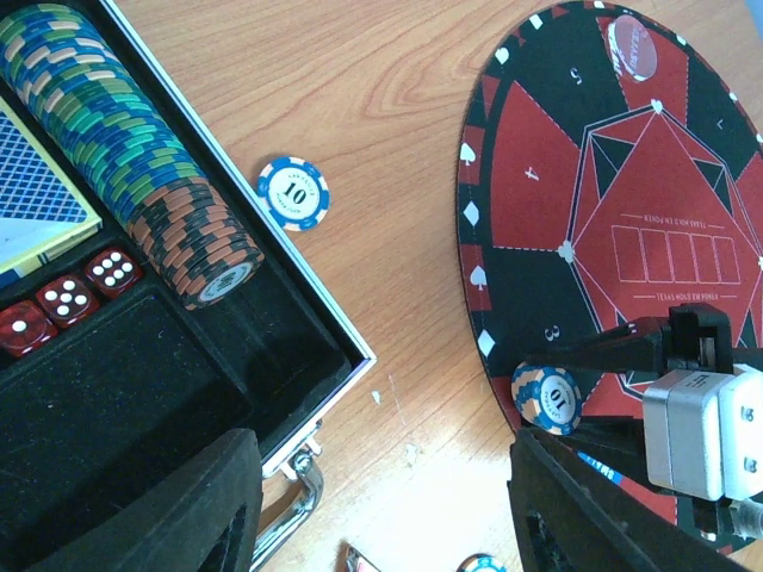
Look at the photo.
- If the robot finishes with the chip seen at <292, 190> and moves on to the dice seen at <112, 271>, is its sideways motion in the image to the left or right?
- left
- Would choosing the chip seen at <292, 190> be an error if the request was for whichever of the chip seen at <292, 190> and the dice seen at <112, 271> is further left in the image?
- yes
